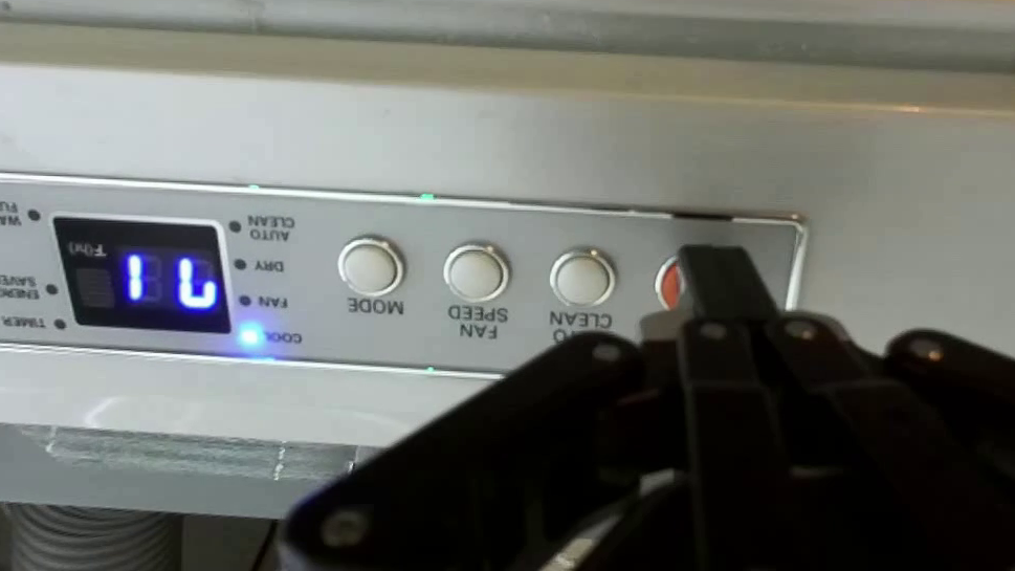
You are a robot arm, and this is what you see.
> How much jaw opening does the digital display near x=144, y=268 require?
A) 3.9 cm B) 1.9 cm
A) 3.9 cm
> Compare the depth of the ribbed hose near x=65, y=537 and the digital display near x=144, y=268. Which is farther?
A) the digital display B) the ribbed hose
B) the ribbed hose
